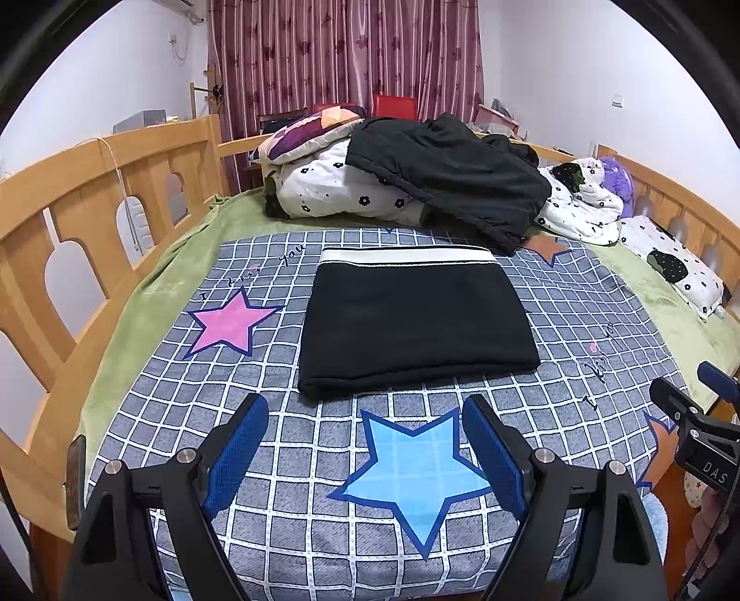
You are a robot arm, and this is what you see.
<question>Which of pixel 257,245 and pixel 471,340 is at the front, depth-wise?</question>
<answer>pixel 471,340</answer>
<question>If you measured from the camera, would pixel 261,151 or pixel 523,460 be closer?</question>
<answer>pixel 523,460</answer>
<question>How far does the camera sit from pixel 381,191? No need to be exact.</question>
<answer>about 670 mm</answer>
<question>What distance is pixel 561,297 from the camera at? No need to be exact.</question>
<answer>about 492 mm</answer>
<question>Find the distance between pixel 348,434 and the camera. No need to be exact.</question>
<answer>about 294 mm</answer>
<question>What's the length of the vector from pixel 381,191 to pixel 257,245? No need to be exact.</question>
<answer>about 335 mm</answer>
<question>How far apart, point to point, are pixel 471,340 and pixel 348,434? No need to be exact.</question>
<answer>about 205 mm</answer>
